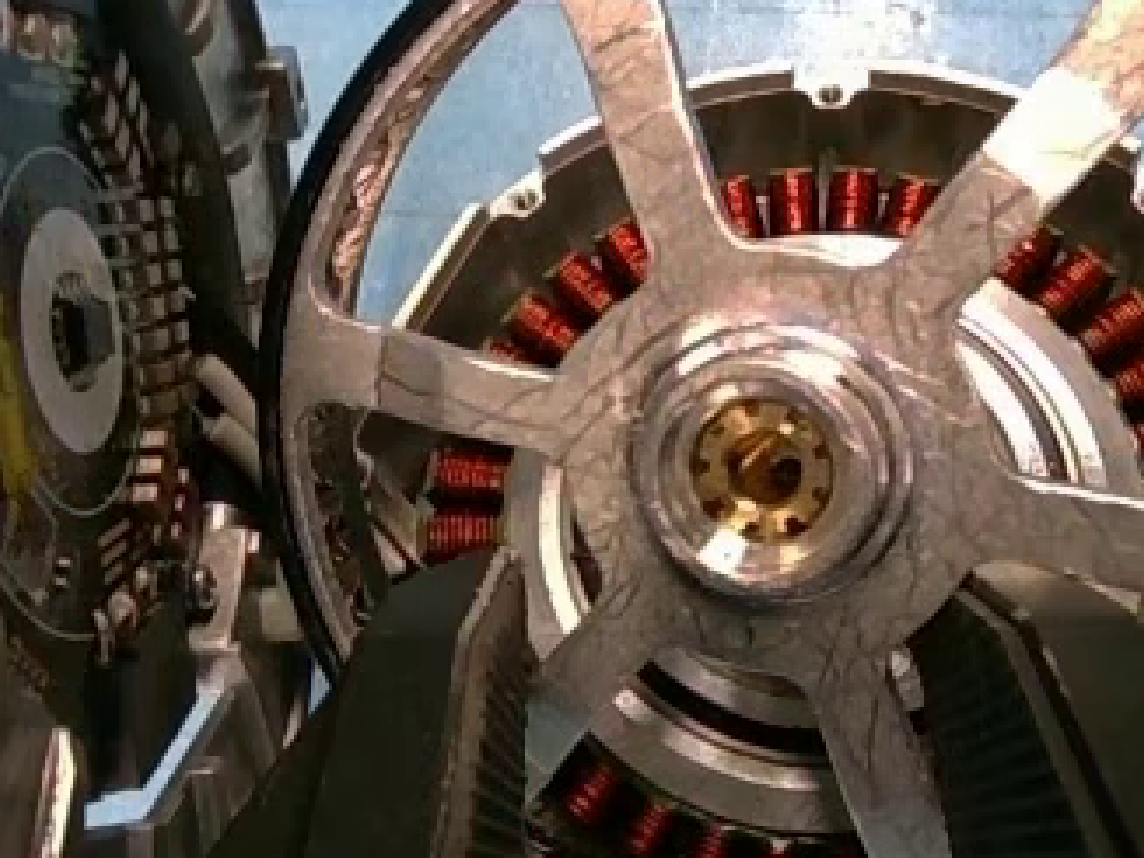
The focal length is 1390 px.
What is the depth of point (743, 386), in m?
0.090
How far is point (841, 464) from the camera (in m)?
0.090
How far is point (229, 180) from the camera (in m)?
0.109
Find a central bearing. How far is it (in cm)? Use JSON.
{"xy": [771, 460], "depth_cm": 9.2}
